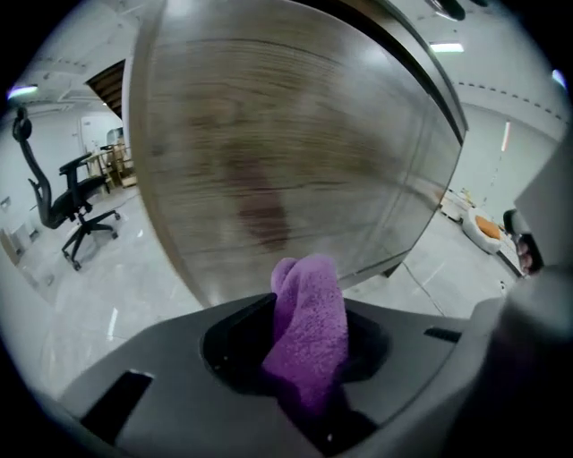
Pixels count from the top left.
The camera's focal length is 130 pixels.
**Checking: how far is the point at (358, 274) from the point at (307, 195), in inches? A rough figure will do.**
13 in

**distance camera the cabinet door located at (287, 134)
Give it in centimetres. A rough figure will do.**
10 cm

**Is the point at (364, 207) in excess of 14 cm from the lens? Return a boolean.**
True

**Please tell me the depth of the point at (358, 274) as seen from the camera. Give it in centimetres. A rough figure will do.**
36 cm

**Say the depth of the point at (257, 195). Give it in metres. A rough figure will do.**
0.13 m

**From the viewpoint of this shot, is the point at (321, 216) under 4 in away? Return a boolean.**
False

